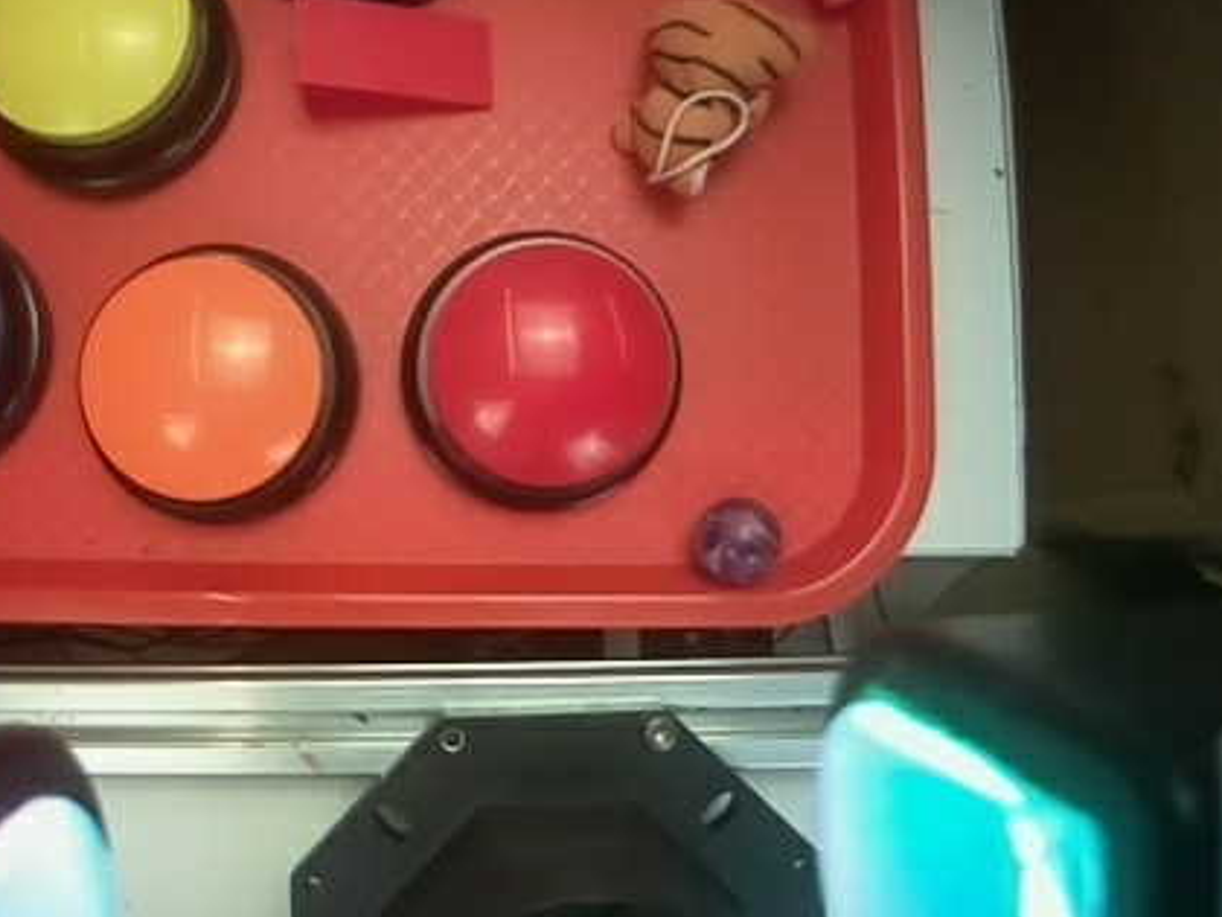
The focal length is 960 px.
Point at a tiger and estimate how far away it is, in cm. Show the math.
Location: (705, 80)
Edge pixels: (637, 164), (759, 4)
Size in pixels = √((759 - 637)² + (164 - 4)²) = 201 px
True size ≈ 5.9 cm
Depth = focal length · true size / size in pixels = 960 · 5.9 / 201 = 28.2 cm
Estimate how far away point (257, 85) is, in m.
0.319
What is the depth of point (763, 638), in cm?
31.8
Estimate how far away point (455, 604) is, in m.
0.298
